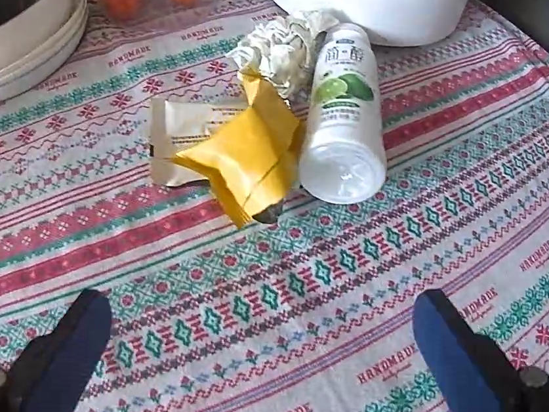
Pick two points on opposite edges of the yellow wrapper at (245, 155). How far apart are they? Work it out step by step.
Real size ~ 6.0 cm
Endpoints: (212, 189), (290, 111)
Apparent size = sqrt((290 - 212)**2 + (189 - 111)**2) = 110 px
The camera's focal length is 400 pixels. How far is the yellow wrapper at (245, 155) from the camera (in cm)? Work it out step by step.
Depth = focal length * real size / apparent size = 400 * 6.0 / 110 = 21.8 cm
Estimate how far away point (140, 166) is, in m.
0.269
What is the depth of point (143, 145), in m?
0.279
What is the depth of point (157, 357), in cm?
20.0
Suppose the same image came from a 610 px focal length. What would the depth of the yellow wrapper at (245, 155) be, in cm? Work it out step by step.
Depth = focal length * real size / apparent size = 610 * 6.0 / 110 = 33.3 cm
